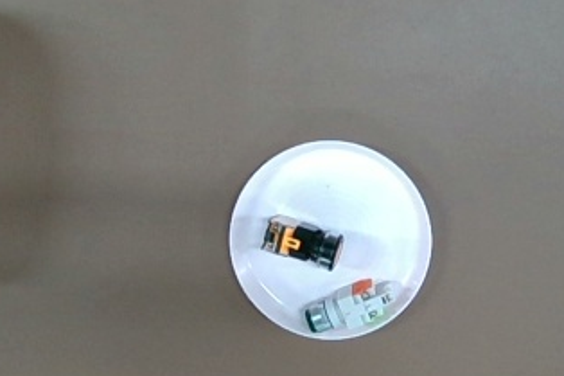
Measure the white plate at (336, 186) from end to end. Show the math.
True span ≈ 18.3 cm
Edges: (230, 240), (430, 240)
Apparent span = 430 − 230 = 200 px
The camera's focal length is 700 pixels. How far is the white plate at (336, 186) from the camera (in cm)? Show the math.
Distance = focal length × true span / apparent span = 700 × 18.3 / 200 = 64.0 cm
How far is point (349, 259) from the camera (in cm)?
64.7
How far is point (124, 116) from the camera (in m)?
0.64
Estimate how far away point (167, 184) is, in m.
0.65
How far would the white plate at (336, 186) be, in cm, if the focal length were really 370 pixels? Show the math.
Distance = focal length × true span / apparent span = 370 × 18.3 / 200 = 33.9 cm
